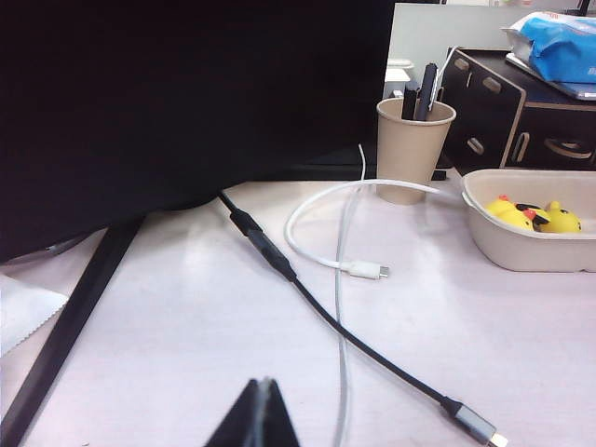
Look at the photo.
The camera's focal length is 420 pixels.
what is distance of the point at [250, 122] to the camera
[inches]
13.7 inches
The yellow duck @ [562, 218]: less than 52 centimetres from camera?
Yes
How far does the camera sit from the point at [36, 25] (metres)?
0.228 metres
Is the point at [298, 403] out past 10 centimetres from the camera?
Yes
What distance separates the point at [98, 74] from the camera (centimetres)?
25.9 centimetres
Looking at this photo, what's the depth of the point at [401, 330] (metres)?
0.297 metres
